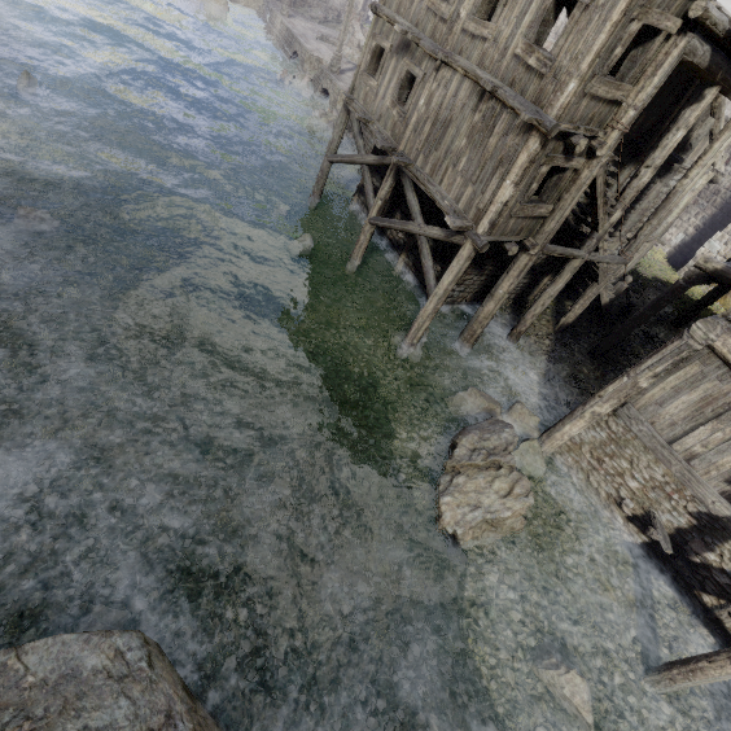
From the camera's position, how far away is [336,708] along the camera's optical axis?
269 inches

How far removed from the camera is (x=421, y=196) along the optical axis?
16.1 meters

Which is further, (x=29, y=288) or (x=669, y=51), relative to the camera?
(x=29, y=288)

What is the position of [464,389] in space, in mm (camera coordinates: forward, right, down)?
(13551, 3179, 777)

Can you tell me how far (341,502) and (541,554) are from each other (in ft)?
16.6

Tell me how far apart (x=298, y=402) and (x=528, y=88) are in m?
9.30

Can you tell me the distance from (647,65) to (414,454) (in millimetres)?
10369

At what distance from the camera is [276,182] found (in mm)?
19711

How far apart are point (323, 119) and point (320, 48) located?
1247cm

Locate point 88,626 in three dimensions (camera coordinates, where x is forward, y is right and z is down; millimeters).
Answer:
(6151, -4246, 3999)

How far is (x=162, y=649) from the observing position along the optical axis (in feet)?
19.8

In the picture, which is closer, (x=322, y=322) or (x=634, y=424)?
(x=634, y=424)

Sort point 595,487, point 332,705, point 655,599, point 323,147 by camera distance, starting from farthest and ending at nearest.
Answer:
point 323,147
point 595,487
point 655,599
point 332,705

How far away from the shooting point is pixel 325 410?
11.3 meters

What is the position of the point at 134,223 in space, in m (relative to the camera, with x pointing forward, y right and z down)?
(14.00, -7.98, -4.88)

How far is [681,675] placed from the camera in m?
8.29

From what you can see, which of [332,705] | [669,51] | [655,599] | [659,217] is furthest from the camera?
[659,217]

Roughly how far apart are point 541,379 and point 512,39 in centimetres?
984

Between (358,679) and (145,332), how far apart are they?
30.8 ft

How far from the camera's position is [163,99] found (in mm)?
22066

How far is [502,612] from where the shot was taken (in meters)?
8.94

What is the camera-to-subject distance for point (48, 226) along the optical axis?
1191 centimetres

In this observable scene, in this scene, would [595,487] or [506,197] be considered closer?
[506,197]
